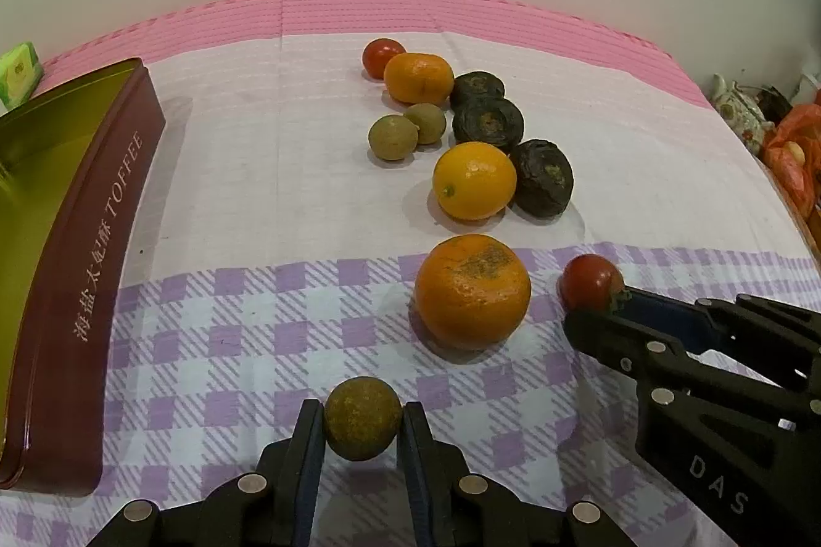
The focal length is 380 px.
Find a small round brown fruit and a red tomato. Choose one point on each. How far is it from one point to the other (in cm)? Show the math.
Small round brown fruit: pixel (363, 414), depth ≈ 10.9 cm
Red tomato: pixel (380, 49), depth ≈ 20.6 cm
Offset in the image plane ≈ 20.3 cm
Depth offset = 20.6 − 10.9 = 9.7 cm
Total distance = √(offset in the image plane² + depth offset²) = √(20.3² + 9.7²) = 22.5 cm
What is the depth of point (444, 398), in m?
0.13
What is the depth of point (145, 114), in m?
0.17
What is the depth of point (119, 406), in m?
0.12
